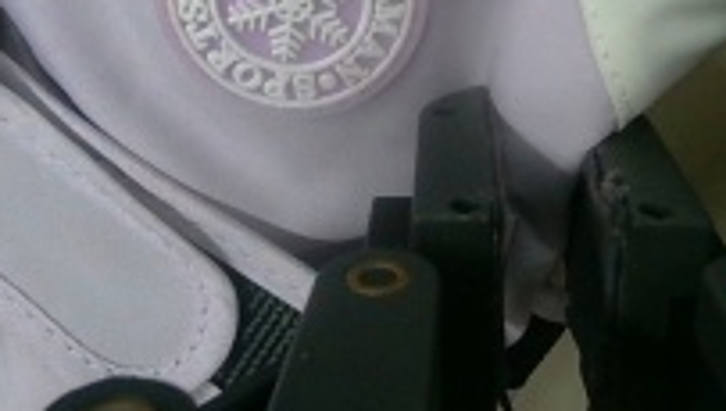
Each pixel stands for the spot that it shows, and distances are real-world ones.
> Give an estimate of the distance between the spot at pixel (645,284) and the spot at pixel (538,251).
About 2.4 cm, straight-line.
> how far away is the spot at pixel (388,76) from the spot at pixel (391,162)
Around 1.3 cm.
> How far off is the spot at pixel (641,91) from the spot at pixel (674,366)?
It's about 3.2 cm.
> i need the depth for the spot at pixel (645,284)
Around 7.7 cm.
